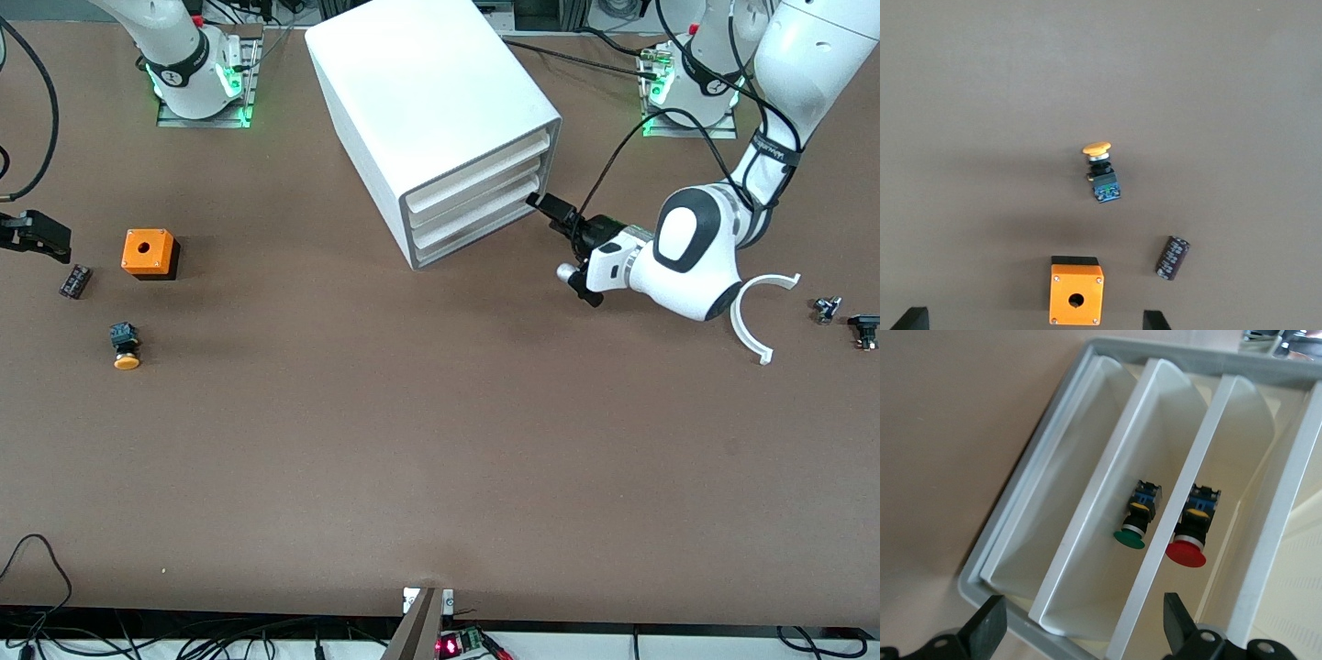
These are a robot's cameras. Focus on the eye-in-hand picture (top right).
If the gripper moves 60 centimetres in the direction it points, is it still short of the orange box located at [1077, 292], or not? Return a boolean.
false
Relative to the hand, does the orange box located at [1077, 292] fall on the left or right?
right
